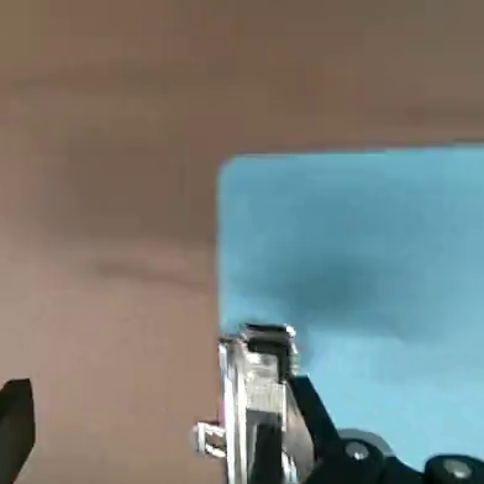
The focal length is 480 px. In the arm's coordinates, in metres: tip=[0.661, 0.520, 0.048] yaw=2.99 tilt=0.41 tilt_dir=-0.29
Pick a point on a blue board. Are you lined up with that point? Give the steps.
Blue board: at (422, 269)
Spot straight below the gripper: (207, 347)
Gap right in the picture: about 0.077 m
Gap up in the picture: about 0.037 m
Picture right, in the arm's axes = (cos(yaw), sin(yaw)) = (cos(2.99), sin(2.99)) = (-0.989, 0.151)
Picture up, in the arm's axes = (-sin(yaw), cos(yaw)) = (-0.151, -0.989)
Move = gap right * picture right + gap up * picture up = 0.077 * (-0.989, 0.151) + 0.037 * (-0.151, -0.989) = (-0.082, -0.025) m
Goal = tip + move = (0.661, 0.520) + (-0.082, -0.025) = (0.579, 0.495) m
Distance to move = sqrt((-0.082)^2 + (-0.025)^2) = 0.086 m
Lined up (within 0.02 m)? 0.086 >= 0.02, so no
